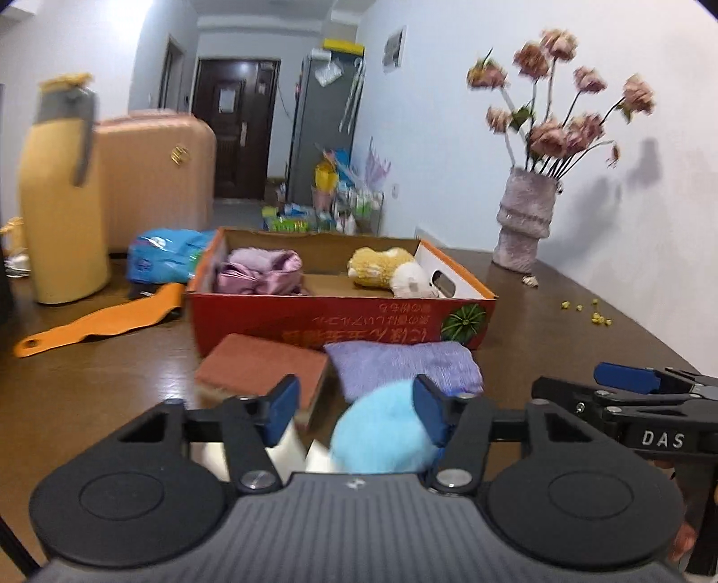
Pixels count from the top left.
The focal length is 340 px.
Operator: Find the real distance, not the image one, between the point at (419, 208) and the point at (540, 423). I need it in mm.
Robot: Approximately 1712 mm.
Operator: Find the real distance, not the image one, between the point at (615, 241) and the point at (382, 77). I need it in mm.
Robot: Approximately 2201 mm.
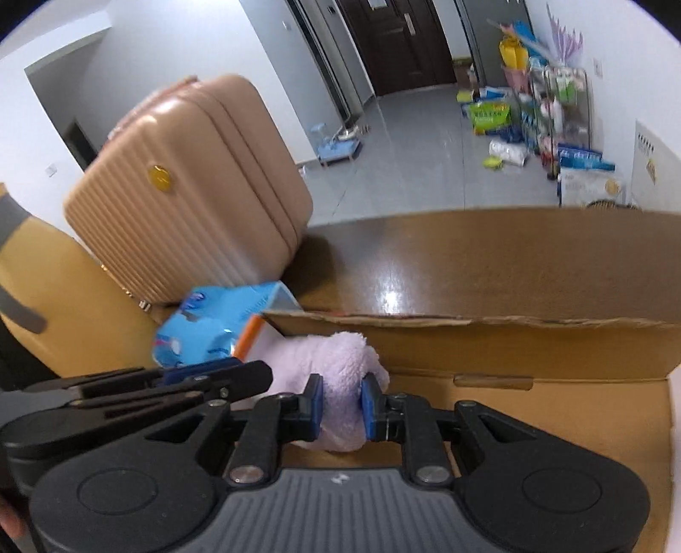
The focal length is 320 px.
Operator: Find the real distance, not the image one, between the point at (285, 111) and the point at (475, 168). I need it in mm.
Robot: Approximately 1506 mm.
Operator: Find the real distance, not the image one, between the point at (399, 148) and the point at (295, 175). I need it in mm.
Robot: Approximately 2300 mm.
